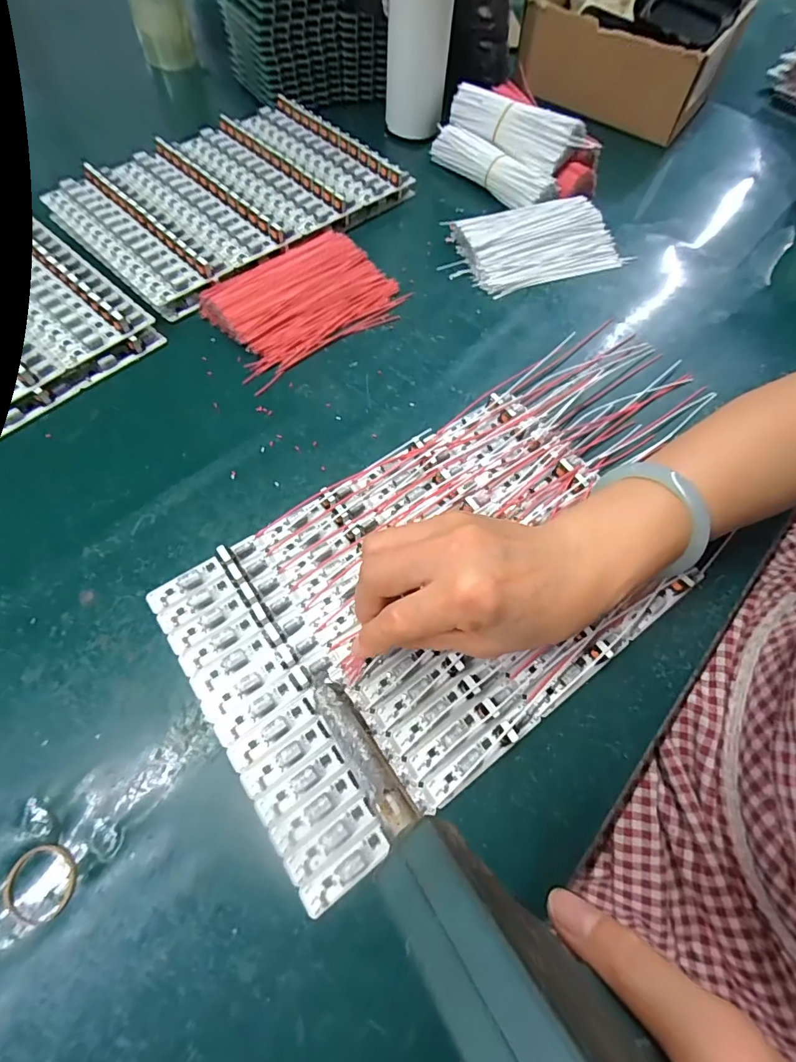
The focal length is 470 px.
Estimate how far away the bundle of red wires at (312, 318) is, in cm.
40.2
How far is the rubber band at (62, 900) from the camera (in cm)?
22.0
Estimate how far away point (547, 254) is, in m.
0.440
